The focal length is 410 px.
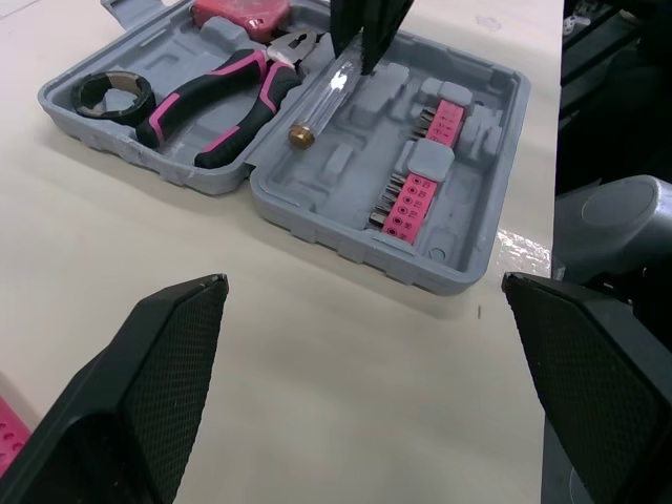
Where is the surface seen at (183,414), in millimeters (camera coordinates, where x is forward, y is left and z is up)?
(74, 26, -29)

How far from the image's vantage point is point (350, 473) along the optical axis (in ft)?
0.496

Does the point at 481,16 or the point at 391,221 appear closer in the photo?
the point at 391,221

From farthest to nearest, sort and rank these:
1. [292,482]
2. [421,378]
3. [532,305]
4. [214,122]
[214,122]
[421,378]
[292,482]
[532,305]

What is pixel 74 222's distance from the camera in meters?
0.197

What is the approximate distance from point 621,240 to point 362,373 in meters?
0.279

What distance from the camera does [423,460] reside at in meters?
0.156

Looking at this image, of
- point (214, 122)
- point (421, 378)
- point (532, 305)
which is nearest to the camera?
point (532, 305)

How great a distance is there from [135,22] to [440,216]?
0.229 meters

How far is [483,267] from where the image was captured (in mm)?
184

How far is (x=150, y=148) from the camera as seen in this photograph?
0.217 metres

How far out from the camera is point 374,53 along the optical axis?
214 millimetres

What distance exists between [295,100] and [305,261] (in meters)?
0.107

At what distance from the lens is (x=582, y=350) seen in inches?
2.76

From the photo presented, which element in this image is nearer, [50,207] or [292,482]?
[292,482]

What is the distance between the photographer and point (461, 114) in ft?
0.849

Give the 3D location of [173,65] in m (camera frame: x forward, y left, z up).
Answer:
(0.260, 0.099, 0.117)

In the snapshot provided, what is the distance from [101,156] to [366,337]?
17.0cm

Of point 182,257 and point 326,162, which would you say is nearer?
point 182,257

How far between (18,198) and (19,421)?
0.111 metres

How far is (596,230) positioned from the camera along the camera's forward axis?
1.149ft

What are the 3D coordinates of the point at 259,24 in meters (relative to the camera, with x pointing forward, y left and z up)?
(0.287, 0.049, 0.158)

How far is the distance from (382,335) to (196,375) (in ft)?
0.363
